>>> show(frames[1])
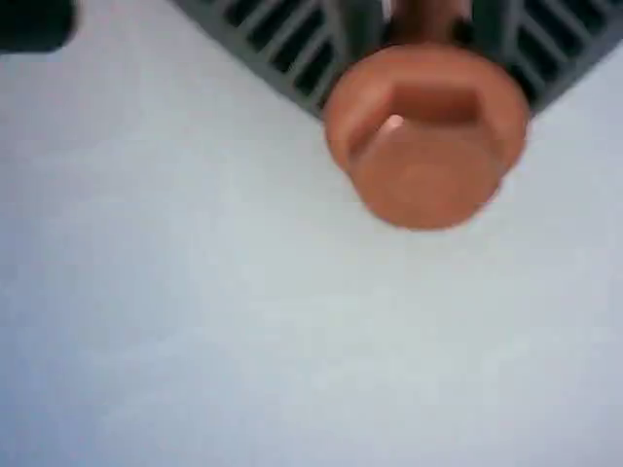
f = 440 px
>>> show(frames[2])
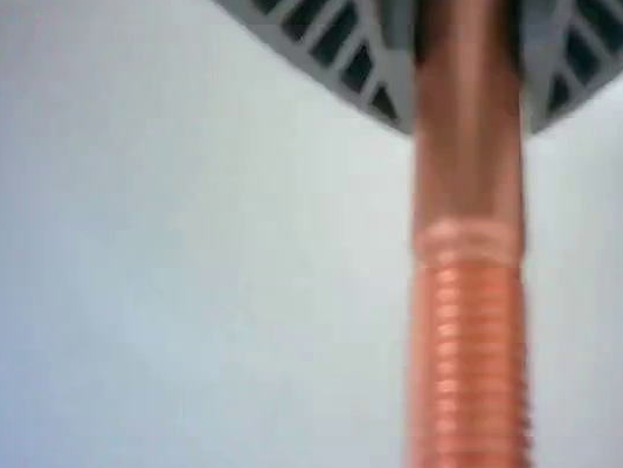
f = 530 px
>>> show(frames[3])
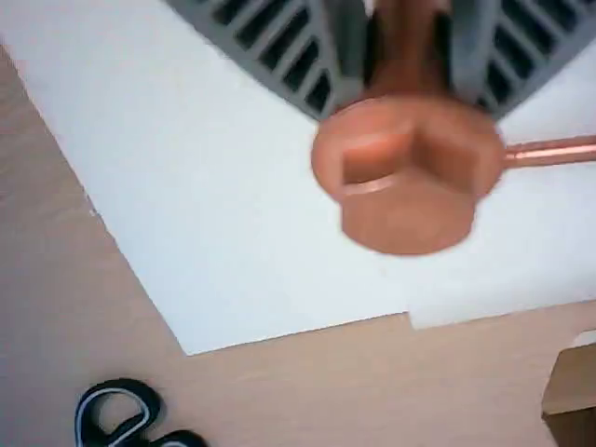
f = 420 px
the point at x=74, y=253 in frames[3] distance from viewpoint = 27 cm
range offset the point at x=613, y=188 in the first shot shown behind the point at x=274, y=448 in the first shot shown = 5 cm
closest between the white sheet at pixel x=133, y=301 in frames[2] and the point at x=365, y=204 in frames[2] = the point at x=365, y=204 in frames[2]
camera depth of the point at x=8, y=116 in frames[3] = 25 cm
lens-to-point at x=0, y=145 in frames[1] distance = 28 cm
